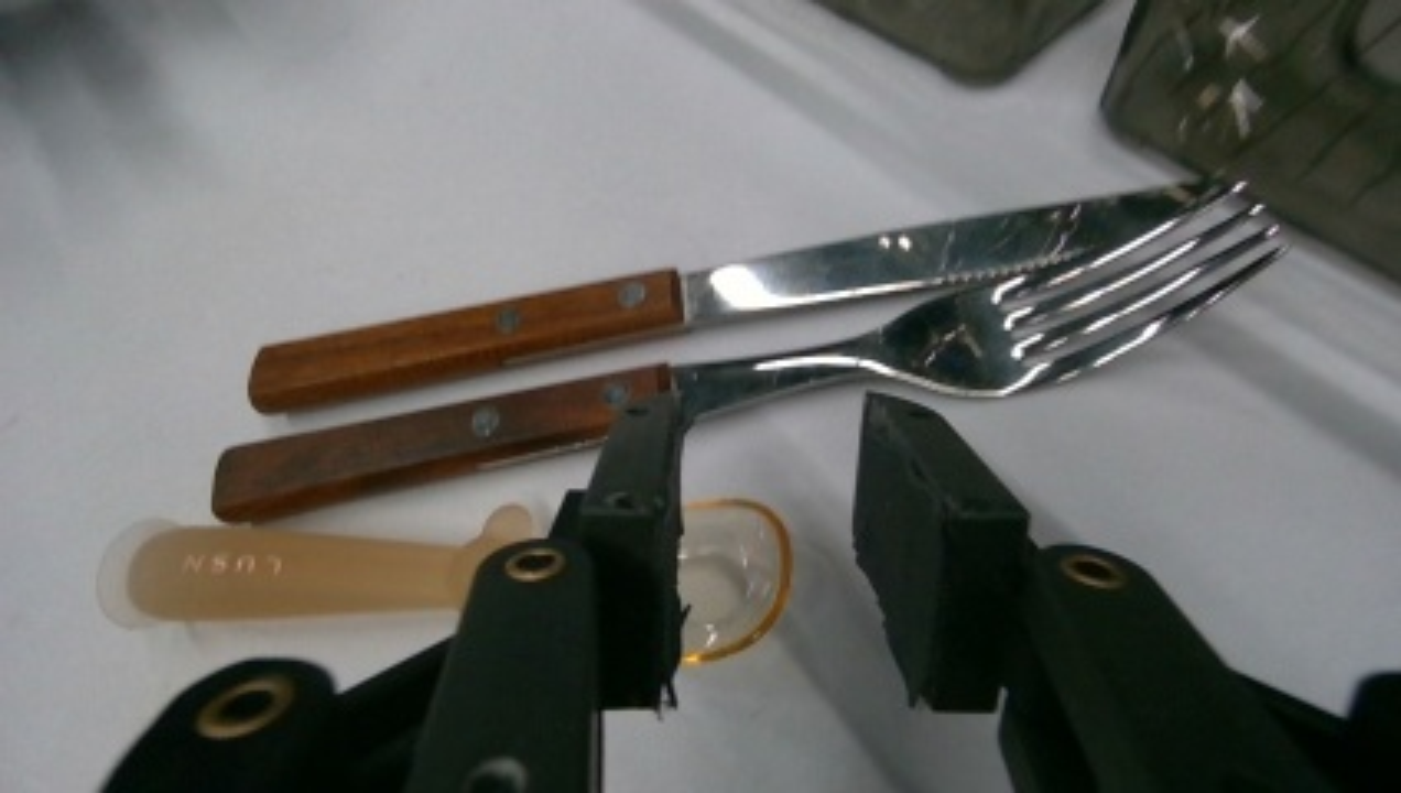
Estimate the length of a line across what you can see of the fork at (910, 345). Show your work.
Real span ≈ 20.8 cm
Endpoints: (237, 521), (1282, 249)
Span in the image = √((1282 - 237)² + (521 - 249)²) = 1080 px
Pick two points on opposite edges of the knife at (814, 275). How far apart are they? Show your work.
Real span ≈ 19.5 cm
Endpoints: (249, 382), (1188, 206)
Span in the image = √((1188 - 249)² + (382 - 206)²) = 955 px
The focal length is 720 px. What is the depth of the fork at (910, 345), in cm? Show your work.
Depth = focal length × real span / span in the image = 720 × 20.8 / 1080 = 13.9 cm
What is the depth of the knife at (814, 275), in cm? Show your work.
Depth = focal length × real span / span in the image = 720 × 19.5 / 955 = 14.7 cm
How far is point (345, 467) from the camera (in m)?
0.141
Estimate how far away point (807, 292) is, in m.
0.146
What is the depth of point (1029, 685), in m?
0.065
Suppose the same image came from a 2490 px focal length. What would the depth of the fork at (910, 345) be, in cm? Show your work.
Depth = focal length × real span / span in the image = 2490 × 20.8 / 1080 = 48.0 cm
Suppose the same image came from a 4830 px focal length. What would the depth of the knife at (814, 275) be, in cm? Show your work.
Depth = focal length × real span / span in the image = 4830 × 19.5 / 955 = 98.6 cm
